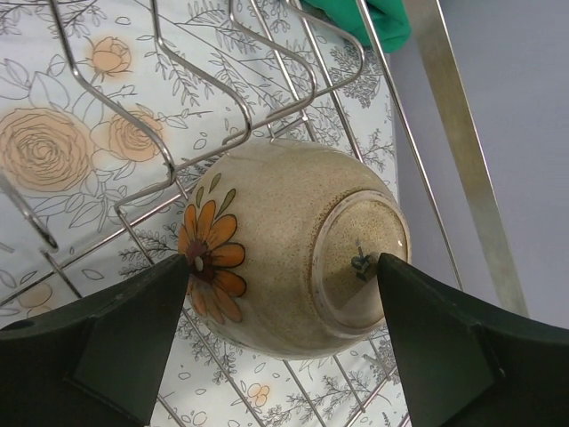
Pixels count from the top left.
the speckled bowl width across (centimeters) ... 9
